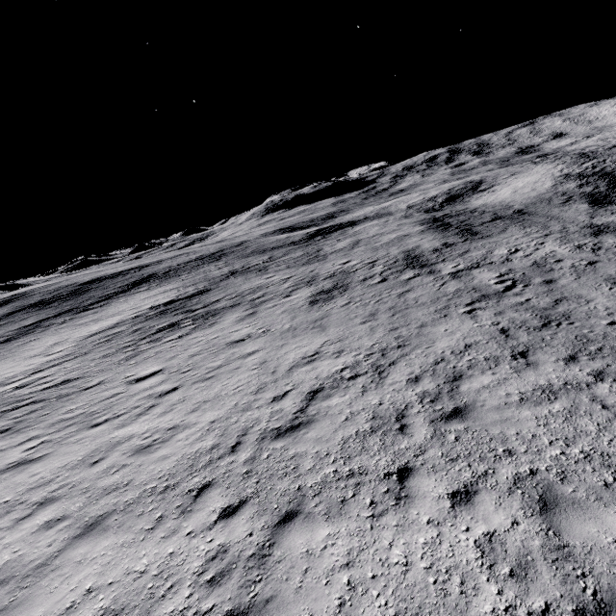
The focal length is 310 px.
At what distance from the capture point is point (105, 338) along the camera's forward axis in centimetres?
2452

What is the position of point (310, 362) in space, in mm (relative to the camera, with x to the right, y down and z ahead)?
(92, 2086, 11812)

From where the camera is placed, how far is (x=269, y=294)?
992 inches

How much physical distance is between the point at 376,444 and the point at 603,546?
3.60 meters

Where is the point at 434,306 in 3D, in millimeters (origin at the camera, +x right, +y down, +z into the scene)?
(5997, -68, 14594)

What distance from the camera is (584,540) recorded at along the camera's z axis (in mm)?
4082

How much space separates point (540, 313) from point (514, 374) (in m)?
4.79

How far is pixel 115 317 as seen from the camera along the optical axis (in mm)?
31688

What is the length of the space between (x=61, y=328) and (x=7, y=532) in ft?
107

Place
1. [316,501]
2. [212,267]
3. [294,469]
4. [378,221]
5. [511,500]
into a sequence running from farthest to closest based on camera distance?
[378,221]
[212,267]
[294,469]
[316,501]
[511,500]

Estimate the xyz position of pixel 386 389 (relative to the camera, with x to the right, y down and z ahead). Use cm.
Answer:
(226, 235, 889)

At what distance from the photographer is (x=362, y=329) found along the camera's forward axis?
13938mm

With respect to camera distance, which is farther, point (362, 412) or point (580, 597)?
point (362, 412)

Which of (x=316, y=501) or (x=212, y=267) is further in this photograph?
(x=212, y=267)

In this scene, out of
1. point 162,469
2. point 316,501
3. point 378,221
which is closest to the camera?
point 316,501

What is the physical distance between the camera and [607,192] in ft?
97.6

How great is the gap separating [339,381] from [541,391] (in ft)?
17.2

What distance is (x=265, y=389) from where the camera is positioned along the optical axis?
10.5 m

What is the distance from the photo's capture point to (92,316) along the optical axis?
114ft

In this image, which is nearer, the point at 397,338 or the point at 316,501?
the point at 316,501

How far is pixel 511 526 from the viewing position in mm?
4461

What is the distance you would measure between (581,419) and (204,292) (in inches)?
1224

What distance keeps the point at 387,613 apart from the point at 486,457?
326cm
